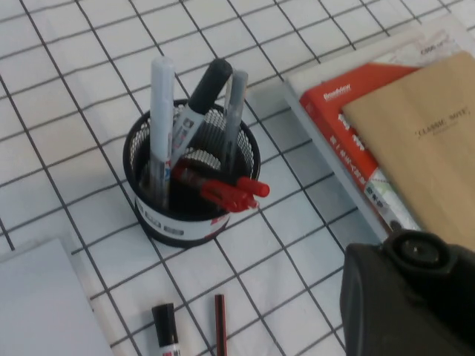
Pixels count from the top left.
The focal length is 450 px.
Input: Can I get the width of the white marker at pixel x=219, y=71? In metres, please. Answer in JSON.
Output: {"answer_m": 0.014}
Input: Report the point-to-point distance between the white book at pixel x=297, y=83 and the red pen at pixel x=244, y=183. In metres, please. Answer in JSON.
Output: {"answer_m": 0.163}
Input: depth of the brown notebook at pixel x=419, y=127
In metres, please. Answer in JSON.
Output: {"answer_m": 0.383}
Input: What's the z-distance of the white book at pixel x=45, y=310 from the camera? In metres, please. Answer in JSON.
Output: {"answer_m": 0.335}
